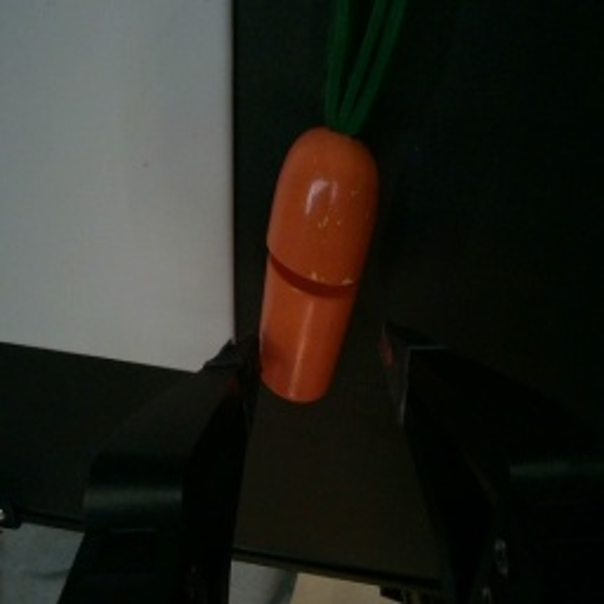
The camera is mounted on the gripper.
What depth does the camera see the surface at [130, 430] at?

Close to 8.1 cm.

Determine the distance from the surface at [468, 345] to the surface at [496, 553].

My estimate is 9.2 cm.

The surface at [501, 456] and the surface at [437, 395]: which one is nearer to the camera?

Should be the surface at [501, 456].

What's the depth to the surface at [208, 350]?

It's 16.8 cm away.

